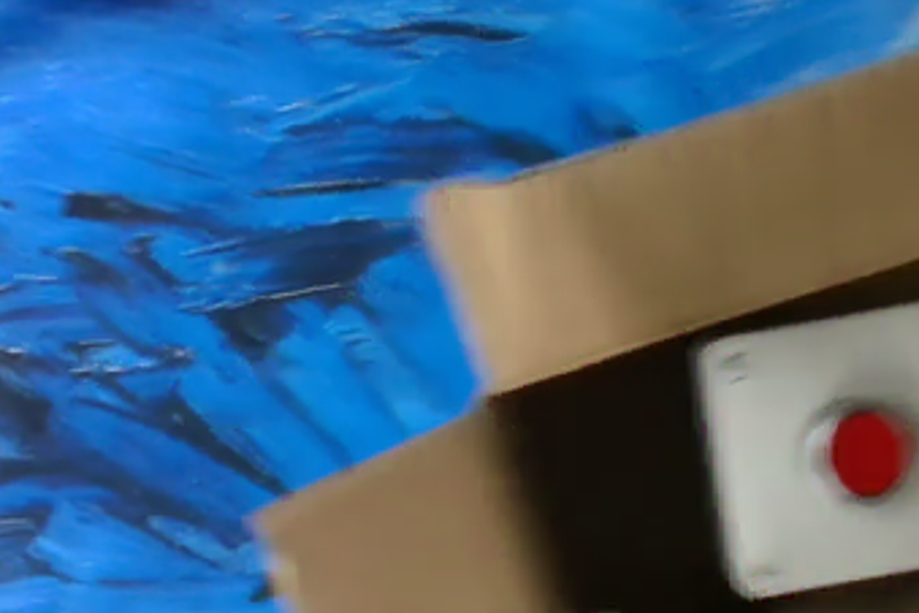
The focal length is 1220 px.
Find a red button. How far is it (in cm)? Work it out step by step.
Position in the image: (874, 446)
Edges: (872, 413), (872, 497)
Apparent span = 497 - 413 = 84 px
Physical span ~ 2.3 cm
Depth = focal length * physical span / apparent span = 1220 * 2.3 / 84 = 33.4 cm
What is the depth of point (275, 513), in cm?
27.0
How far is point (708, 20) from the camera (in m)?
0.429
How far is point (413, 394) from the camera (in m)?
0.433
